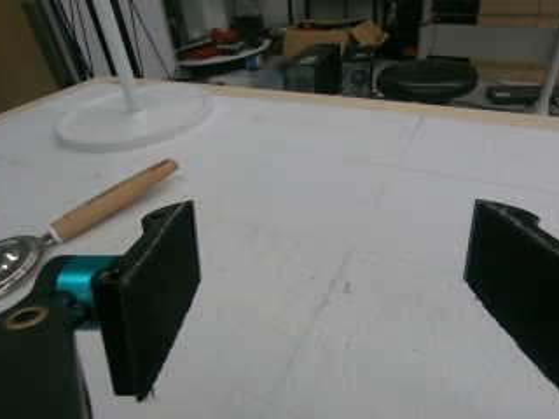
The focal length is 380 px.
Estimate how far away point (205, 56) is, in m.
2.92
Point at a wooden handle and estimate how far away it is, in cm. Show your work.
Location: (98, 208)
Edge pixels: (52, 235), (177, 163)
Size in pixels = sqrt((177 - 52)^2 + (235 - 163)^2) = 144 px
True size ≈ 12.2 cm
Distance from the camera = focal length * true size / size in pixels = 380 * 12.2 / 144 = 32.2 cm
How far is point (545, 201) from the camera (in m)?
0.31
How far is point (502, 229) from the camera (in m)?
0.09
